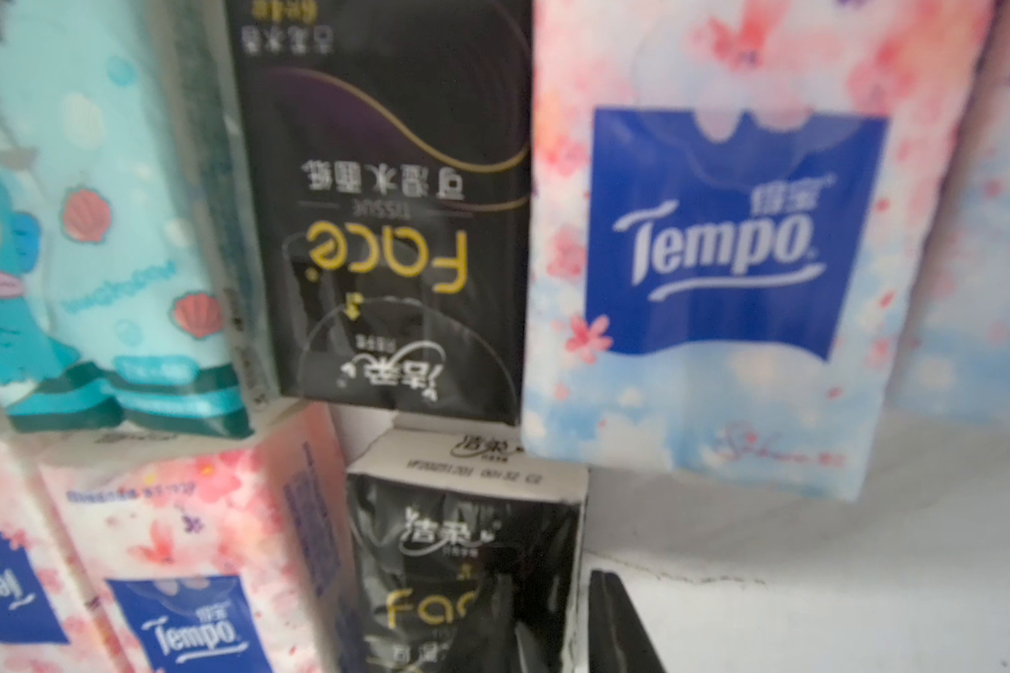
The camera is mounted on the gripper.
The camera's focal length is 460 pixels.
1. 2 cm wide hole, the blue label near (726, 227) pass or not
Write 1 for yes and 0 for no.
0
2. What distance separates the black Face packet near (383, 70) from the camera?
6.5 cm.
